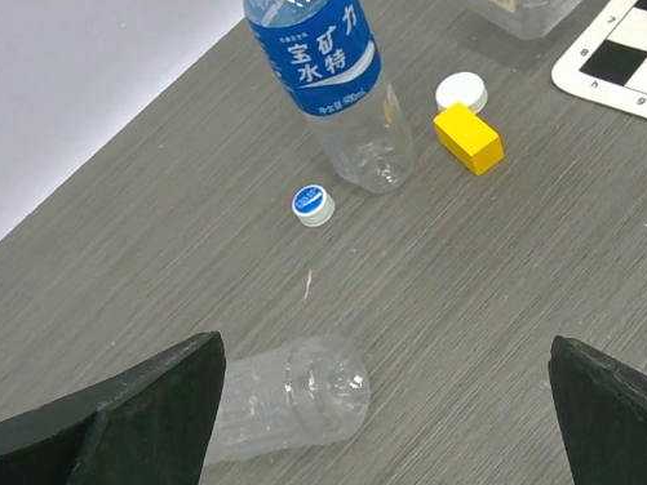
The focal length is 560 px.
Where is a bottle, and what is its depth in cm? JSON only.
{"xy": [301, 7], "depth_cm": 29.0}
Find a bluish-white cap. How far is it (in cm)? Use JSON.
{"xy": [313, 204], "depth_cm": 43.0}
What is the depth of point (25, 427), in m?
0.084
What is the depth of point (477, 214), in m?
0.394
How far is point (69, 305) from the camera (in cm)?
49.1
